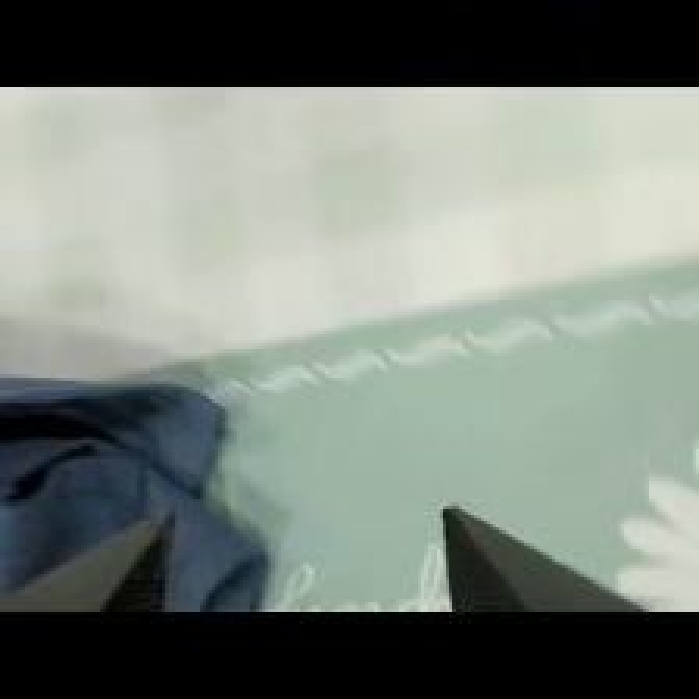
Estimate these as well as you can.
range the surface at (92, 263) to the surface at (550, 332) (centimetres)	24.5
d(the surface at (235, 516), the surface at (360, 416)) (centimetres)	8.8
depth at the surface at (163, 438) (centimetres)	38.6
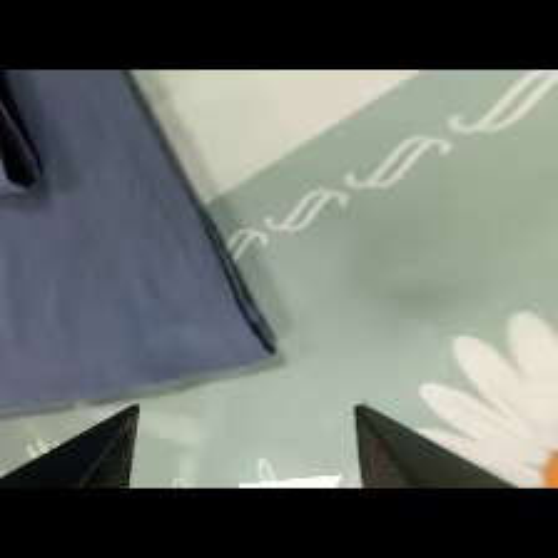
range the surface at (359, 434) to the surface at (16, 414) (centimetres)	28.3
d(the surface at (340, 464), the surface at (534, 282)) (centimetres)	11.3
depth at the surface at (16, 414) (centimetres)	39.3
